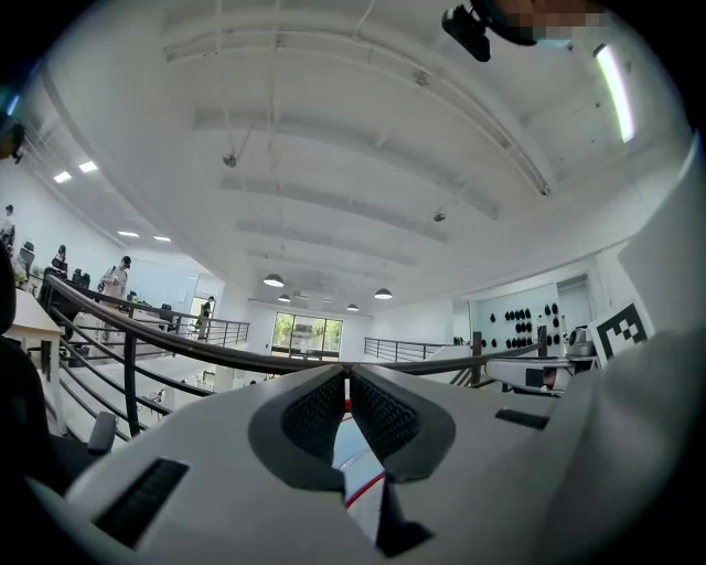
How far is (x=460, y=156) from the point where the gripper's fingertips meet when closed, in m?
3.326

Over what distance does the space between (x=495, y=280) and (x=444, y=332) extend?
225.1cm

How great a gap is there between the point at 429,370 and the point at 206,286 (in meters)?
6.721

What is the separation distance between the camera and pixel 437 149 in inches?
79.80

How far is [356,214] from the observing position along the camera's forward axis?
367.5cm

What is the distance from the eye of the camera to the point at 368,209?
12.168ft

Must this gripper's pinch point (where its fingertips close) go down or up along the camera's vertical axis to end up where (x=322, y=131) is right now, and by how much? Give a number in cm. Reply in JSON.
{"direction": "up", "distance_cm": 226.2}

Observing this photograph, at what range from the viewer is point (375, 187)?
3062 millimetres

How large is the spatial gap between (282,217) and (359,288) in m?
4.848

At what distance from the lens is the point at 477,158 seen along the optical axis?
6.409 ft

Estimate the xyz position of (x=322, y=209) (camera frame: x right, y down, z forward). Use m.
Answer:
(-0.715, -1.771, 3.786)

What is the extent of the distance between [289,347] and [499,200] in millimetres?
9235

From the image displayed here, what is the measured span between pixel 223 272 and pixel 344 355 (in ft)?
20.840

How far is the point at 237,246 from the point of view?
4846 millimetres

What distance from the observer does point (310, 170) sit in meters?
2.752

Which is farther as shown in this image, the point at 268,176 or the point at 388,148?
the point at 268,176

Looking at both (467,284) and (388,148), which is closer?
(388,148)

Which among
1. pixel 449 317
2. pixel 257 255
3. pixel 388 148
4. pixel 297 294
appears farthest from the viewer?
pixel 297 294

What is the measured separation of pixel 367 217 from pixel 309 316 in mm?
5826

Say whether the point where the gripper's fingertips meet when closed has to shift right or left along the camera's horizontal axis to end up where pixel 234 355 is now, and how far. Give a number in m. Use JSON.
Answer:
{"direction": "left", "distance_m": 0.556}

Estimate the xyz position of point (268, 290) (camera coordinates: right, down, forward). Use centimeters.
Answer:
(-405.5, 40.3, 756.3)

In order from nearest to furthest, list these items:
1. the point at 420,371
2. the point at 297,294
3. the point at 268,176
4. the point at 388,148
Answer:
the point at 420,371 < the point at 388,148 < the point at 268,176 < the point at 297,294

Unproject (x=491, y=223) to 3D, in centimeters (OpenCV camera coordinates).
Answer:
(342.8, -145.9, 327.7)

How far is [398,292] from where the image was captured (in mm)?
6813

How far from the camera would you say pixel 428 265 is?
5.352 metres

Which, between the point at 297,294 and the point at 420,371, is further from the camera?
the point at 297,294

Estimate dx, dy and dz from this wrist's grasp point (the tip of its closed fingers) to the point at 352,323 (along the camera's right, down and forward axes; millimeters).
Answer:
(-4, 2026, 8076)
